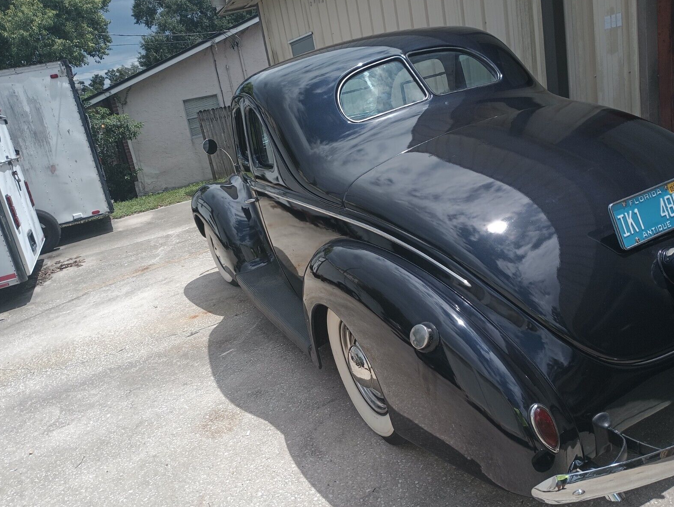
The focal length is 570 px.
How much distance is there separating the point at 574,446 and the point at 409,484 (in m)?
0.88

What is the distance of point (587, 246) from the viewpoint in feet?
6.85

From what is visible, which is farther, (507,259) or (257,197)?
(257,197)

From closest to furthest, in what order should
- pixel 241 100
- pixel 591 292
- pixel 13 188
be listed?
pixel 591 292, pixel 241 100, pixel 13 188

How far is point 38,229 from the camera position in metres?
8.09

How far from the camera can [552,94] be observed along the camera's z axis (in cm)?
332

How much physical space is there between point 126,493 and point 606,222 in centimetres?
256

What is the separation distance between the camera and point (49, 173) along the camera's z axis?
31.9 ft

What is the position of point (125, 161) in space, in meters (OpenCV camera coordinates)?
(-5.75, -2.49, 15.44)

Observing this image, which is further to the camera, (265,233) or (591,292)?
(265,233)

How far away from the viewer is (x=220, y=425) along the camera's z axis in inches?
130

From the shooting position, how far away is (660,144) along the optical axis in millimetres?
2489

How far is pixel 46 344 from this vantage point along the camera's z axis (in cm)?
512

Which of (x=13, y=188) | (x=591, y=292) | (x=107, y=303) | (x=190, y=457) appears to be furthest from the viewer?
(x=13, y=188)

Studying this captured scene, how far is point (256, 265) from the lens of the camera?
435cm

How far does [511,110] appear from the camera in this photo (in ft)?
9.93

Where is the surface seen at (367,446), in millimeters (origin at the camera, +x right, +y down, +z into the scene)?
(153, 960, 2824)

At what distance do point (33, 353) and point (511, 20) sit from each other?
531cm

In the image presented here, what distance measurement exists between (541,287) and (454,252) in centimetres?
34

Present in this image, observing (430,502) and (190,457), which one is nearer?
(430,502)

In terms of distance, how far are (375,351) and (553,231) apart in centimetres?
84

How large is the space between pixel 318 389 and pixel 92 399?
5.52 ft

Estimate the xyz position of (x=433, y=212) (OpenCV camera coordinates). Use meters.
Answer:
(0.39, -0.17, 2.29)
